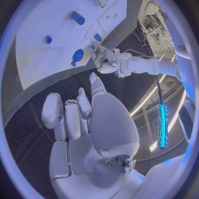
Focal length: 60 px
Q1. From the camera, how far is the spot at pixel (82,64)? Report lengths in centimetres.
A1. 35.9 cm

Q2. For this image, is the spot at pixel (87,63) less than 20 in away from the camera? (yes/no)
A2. Yes

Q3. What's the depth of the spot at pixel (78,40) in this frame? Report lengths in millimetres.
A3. 160 mm

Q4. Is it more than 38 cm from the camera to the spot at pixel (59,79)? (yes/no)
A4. No

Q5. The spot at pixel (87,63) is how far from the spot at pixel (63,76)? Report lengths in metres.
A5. 0.204 m

